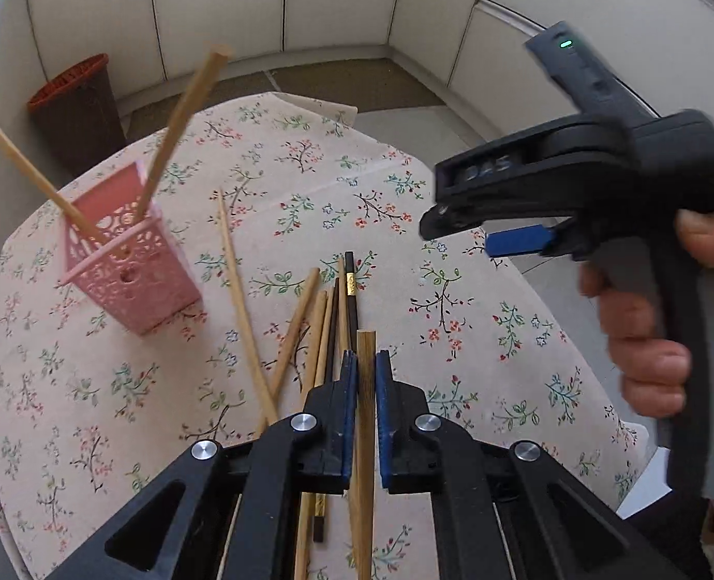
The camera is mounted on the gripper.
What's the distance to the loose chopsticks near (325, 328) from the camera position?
around 23.1cm
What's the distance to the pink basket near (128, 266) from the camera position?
around 15.6cm
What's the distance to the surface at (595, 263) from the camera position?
around 10.7cm
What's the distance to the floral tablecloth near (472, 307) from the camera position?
around 25.6cm
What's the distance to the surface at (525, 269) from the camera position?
around 61.0cm
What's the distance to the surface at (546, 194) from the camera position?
around 9.5cm
